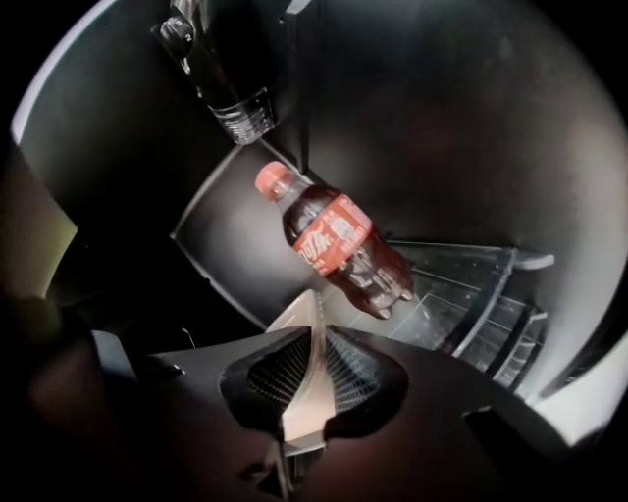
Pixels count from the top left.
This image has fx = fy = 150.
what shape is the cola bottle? It's roughly cylindrical and narrows to a neck at one end.
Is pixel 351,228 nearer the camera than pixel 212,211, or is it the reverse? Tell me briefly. The nearer one is pixel 351,228.
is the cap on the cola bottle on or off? on, closed
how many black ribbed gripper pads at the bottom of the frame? two
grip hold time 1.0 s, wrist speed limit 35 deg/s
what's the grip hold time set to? 1.0 s
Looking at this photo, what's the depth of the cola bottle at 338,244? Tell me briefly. The cola bottle at 338,244 sits about 4.1 in away.
